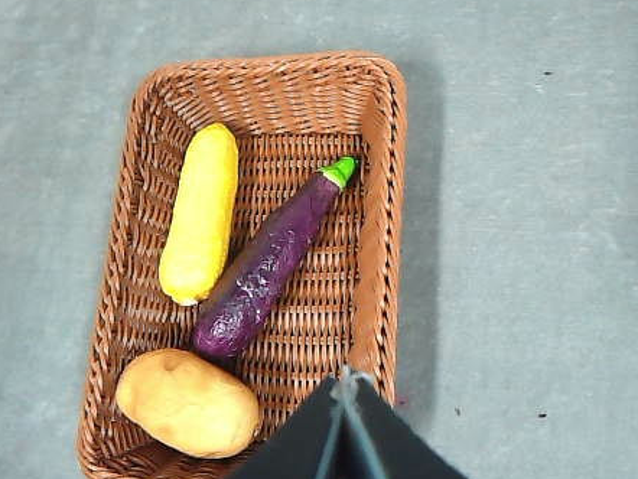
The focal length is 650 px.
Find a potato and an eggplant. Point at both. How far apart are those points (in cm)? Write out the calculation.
Potato: at (188, 404), depth: about 38.5 cm
Eggplant: at (270, 263), depth: about 41.7 cm
Offset in the image plane: about 9.5 cm
Depth offset = 41.7 - 38.5 = 3.2 cm
Total distance = sqrt(offset in the image plane^2 + depth offset^2) = sqrt(9.5^2 + 3.2^2) = 10.0 cm
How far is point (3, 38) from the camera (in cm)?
57.5
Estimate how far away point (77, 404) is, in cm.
47.3
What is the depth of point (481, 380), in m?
0.430
